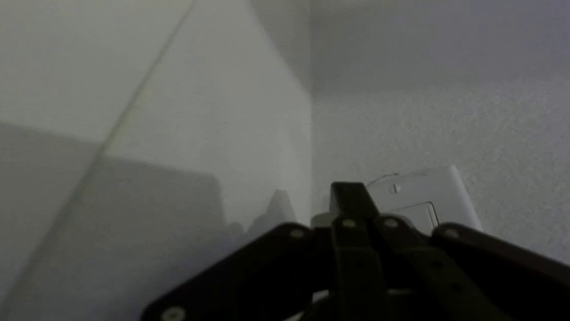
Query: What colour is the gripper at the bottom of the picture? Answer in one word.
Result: Black
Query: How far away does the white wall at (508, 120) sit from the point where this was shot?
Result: 231 millimeters
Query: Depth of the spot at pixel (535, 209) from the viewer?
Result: 189 millimeters
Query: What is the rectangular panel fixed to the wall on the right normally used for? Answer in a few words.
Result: Turning lights on and off
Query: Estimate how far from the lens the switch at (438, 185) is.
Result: 212 millimeters
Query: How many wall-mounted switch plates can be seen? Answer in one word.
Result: One
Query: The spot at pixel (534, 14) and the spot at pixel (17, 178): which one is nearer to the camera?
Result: The spot at pixel (17, 178)
